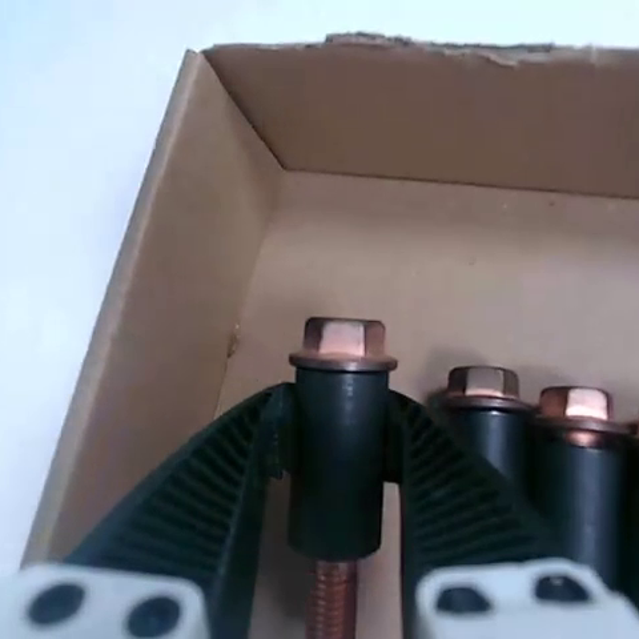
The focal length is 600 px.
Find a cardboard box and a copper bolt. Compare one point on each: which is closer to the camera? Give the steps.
Cardboard box: pixel (543, 212), depth ≈ 19.9 cm
Copper bolt: pixel (330, 611), depth ≈ 12.7 cm
Depths: 12.7 < 19.9
Closer to the camera: copper bolt
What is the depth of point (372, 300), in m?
0.204
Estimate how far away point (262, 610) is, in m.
0.187
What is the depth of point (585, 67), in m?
0.144
